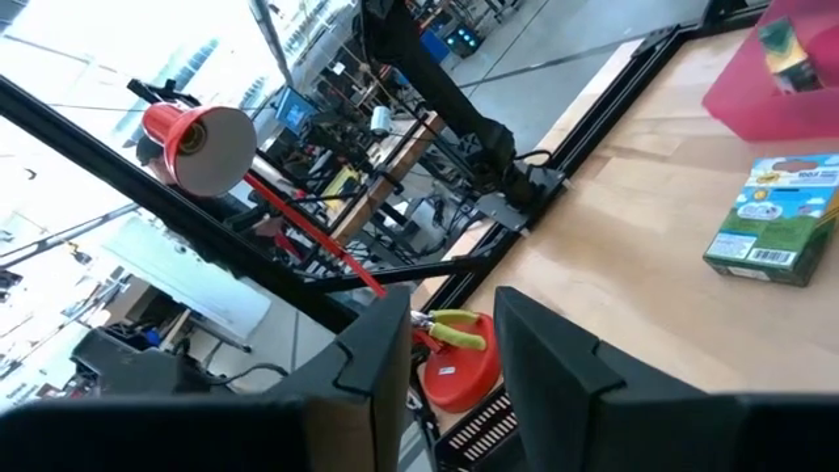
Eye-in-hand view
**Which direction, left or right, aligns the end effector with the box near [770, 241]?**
right

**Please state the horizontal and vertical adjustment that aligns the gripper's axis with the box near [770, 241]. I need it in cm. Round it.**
right: 29 / down: 8

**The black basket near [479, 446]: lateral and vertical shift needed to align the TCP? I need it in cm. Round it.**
right: 6 / down: 33

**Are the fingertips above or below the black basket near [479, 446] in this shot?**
above

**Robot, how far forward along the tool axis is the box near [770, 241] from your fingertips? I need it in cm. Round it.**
24

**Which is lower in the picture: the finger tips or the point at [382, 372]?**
the point at [382, 372]

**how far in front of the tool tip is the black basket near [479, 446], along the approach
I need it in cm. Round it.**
27

